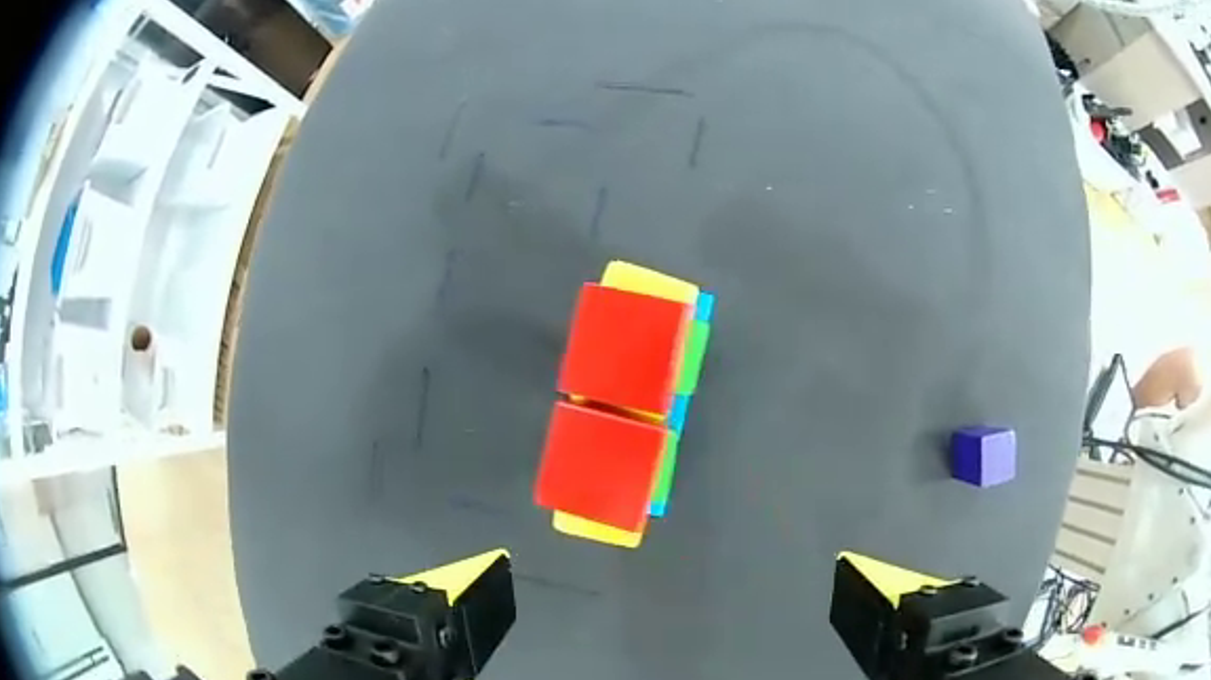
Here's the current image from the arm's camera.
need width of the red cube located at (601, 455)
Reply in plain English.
It's about 31 mm across.

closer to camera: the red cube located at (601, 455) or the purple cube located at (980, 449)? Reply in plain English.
The red cube is in front.

